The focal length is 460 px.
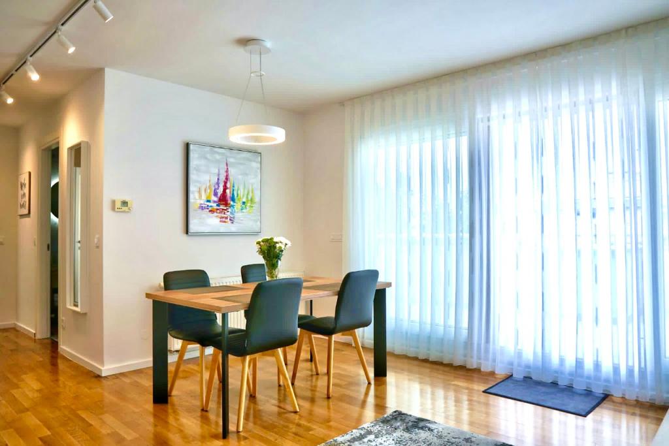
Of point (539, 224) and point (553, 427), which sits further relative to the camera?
point (539, 224)

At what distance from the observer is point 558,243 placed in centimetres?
368

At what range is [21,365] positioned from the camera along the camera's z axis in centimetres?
438

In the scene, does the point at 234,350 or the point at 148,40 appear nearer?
the point at 234,350

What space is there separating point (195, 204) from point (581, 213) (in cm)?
351

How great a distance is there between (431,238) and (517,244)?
0.82 meters

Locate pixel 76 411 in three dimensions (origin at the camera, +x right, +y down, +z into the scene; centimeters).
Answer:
(-177, 130, 319)

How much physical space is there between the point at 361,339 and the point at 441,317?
106 centimetres

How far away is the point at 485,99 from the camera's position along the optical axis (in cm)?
415

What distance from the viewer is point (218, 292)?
3404 millimetres

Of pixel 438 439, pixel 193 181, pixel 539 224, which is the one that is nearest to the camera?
pixel 438 439

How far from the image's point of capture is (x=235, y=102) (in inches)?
203

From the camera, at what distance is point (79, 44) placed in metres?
3.59

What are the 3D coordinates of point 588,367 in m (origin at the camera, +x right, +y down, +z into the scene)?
(1.95, 1.11, 3.57)

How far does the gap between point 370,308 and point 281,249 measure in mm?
865

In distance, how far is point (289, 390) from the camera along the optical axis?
124 inches

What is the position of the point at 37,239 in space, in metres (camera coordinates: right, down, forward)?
(-3.63, 0.20, 5.68)

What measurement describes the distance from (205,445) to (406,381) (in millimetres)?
1802

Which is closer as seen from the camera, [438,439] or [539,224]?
[438,439]

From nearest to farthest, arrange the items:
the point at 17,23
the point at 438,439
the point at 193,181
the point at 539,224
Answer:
the point at 438,439, the point at 17,23, the point at 539,224, the point at 193,181

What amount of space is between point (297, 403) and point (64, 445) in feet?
4.75

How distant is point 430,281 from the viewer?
450 centimetres

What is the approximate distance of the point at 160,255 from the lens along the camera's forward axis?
4492 mm
